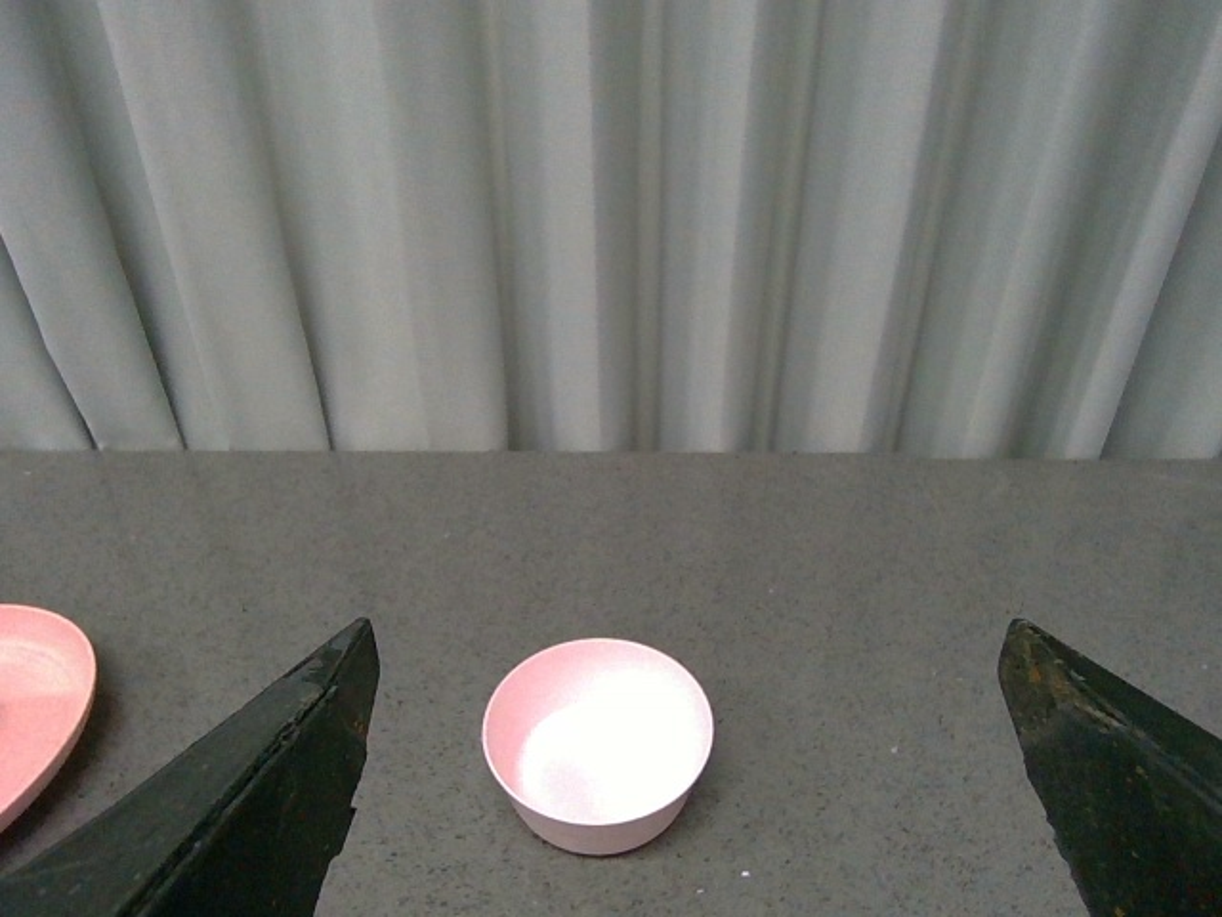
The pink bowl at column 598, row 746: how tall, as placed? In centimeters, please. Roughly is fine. 4 cm
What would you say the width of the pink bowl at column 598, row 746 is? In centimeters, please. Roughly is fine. 12 cm
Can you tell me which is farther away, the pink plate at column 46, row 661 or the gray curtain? The gray curtain
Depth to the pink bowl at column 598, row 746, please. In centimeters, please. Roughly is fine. 44 cm
